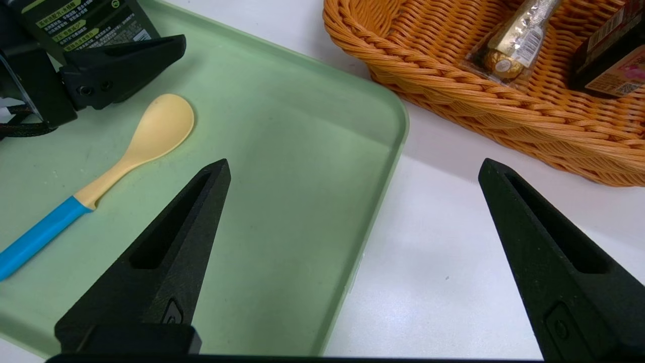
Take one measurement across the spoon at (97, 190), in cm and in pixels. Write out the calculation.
Real span ≈ 15.2 cm
Edge pixels: (27, 260), (187, 102)
Span in the image = √((187 − 27)² + (260 − 102)²) = 225 px
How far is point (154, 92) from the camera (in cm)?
26.8
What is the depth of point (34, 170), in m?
0.245
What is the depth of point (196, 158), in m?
0.254
